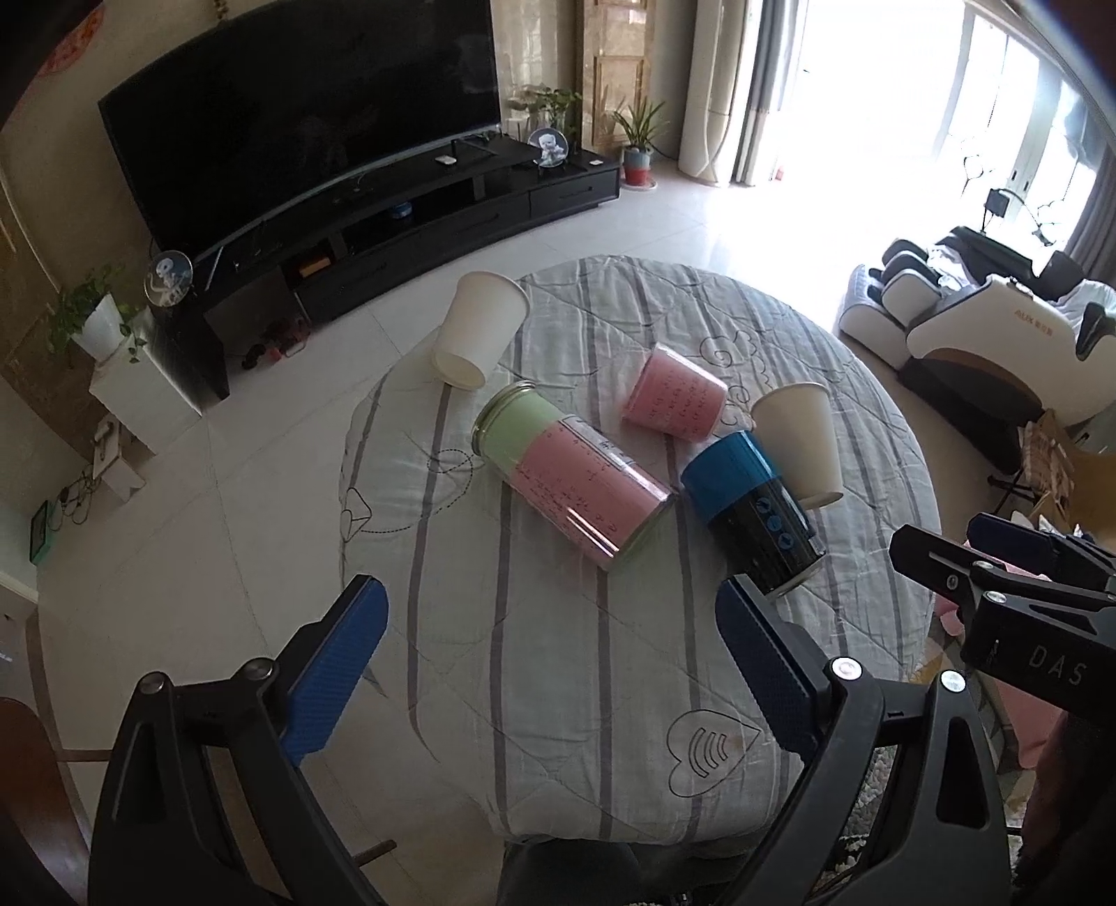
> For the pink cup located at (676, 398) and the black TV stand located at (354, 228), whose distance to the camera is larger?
The black TV stand is the farther one.
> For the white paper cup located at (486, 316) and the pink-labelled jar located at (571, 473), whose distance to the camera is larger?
The white paper cup is the farther one.
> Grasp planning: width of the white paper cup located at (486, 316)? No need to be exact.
About 6 cm.
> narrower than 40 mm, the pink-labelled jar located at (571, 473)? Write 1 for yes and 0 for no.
0
